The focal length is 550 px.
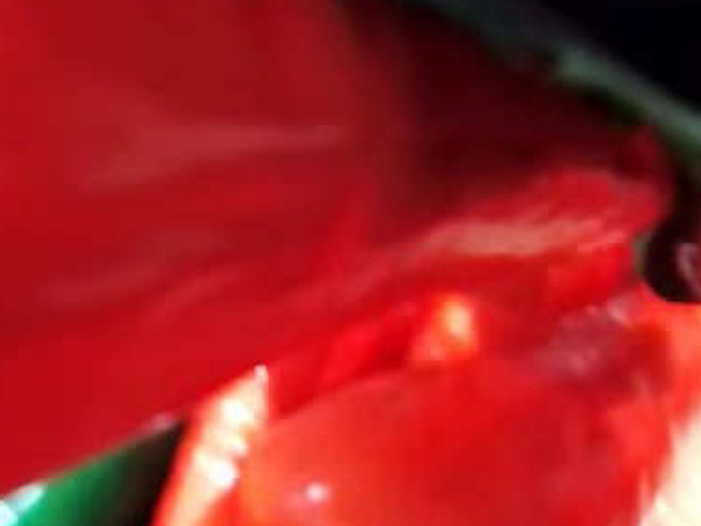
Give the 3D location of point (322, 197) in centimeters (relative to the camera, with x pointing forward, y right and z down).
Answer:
(7.5, -0.4, -0.9)

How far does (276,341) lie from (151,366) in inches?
0.78

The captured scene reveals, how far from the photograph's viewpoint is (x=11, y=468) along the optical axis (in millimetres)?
71

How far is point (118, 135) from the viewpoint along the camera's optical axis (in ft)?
0.203

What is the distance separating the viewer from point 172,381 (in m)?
0.079

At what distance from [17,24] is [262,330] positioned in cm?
4.7

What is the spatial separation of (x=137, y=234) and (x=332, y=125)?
28 mm

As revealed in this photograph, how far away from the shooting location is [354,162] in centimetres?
7.6

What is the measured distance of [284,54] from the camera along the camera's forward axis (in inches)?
2.85

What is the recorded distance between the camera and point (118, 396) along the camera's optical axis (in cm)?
7.4

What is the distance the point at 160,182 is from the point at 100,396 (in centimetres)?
2.8

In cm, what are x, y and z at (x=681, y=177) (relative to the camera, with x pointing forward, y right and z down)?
(10.4, 6.5, -1.7)

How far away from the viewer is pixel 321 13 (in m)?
0.076

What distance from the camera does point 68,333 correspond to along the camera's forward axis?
0.213 ft

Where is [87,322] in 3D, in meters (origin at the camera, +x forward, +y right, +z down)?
(0.065, -0.029, 0.007)

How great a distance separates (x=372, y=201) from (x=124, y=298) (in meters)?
0.035

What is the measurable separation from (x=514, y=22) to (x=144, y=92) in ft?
0.156

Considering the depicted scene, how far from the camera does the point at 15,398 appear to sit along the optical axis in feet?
0.213
